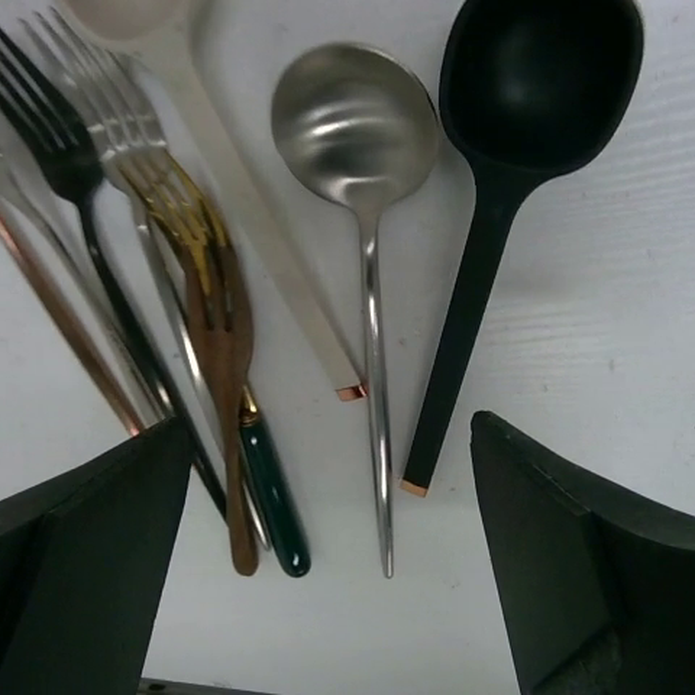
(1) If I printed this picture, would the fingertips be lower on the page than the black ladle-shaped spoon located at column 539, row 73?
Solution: Yep
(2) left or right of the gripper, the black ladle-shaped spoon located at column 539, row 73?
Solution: right
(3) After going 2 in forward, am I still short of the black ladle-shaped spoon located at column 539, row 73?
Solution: Yep
